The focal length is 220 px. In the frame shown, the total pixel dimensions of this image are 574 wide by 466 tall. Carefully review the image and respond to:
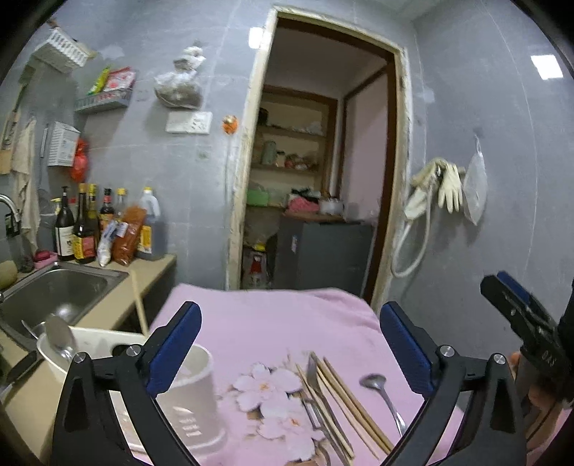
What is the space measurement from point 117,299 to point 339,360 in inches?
19.59

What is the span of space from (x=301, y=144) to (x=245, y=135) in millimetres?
1509

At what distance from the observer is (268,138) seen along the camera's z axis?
2.009 meters

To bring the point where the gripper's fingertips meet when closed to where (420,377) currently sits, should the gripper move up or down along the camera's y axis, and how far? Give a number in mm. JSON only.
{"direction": "down", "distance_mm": 17}

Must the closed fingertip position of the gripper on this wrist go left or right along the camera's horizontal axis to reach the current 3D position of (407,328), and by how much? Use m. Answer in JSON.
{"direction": "right", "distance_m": 0.052}

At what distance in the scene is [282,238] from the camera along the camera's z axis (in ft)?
5.160

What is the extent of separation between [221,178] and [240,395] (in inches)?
27.51

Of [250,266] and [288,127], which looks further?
[288,127]

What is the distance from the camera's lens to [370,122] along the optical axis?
142.7cm

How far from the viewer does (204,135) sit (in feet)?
2.300

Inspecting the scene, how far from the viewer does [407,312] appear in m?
0.961

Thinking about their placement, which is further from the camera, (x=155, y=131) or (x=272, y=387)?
(x=155, y=131)

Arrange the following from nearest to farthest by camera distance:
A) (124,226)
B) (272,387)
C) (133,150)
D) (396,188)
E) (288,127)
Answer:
(272,387) → (124,226) → (133,150) → (396,188) → (288,127)

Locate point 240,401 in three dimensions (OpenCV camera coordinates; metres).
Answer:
(-0.063, 0.212, 0.231)

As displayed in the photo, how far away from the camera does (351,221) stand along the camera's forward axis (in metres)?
1.397

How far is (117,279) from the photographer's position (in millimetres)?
477

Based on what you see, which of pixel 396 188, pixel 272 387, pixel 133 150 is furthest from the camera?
pixel 396 188

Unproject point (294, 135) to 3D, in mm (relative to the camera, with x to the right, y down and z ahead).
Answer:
(65, -1068, 2038)

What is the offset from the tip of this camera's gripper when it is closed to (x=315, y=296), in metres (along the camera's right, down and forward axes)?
(0.070, 0.104, 0.415)

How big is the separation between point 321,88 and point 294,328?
2.286 meters

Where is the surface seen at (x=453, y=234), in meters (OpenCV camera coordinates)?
(0.683, -0.028, 0.725)

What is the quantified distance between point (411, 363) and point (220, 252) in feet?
2.644

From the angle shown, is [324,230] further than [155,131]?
Yes

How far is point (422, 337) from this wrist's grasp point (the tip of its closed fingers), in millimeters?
80

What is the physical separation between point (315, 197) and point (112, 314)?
190.0cm

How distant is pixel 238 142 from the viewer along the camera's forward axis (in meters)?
0.738

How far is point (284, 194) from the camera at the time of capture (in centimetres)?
212.7
